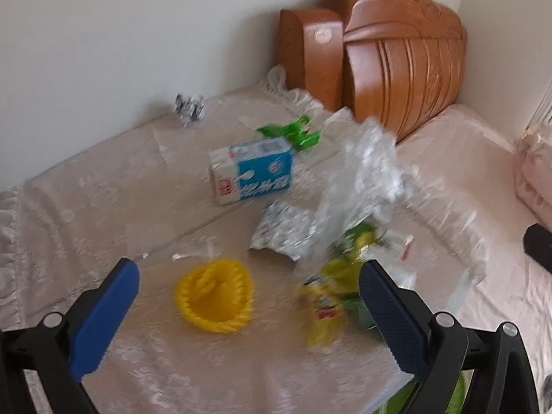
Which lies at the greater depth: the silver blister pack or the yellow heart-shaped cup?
the silver blister pack
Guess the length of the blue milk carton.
approximately 11.2 cm
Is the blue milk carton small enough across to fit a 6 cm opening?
no
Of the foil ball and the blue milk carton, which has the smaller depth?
the blue milk carton
